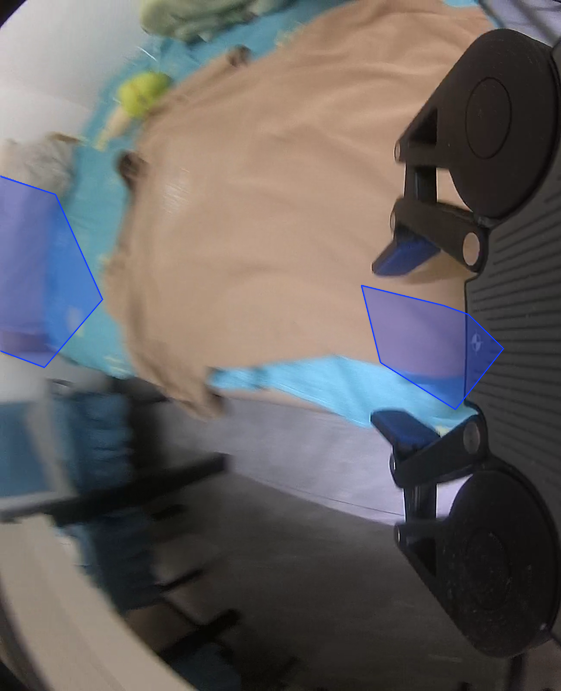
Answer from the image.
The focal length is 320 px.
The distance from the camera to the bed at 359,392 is 28 centimeters.
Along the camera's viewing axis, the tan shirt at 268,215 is 29 centimeters out.
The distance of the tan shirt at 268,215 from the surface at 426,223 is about 24 centimeters.
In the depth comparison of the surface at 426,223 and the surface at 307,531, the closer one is the surface at 426,223.
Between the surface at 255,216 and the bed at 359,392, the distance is 20 centimeters.
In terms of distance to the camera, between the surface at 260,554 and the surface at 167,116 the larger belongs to the surface at 260,554.
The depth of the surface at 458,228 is 7 centimeters.
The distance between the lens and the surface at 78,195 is 72 centimeters.
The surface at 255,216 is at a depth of 30 centimeters.
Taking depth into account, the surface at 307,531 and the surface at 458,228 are 90 centimeters apart.
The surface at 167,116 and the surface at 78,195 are 53 centimeters apart.
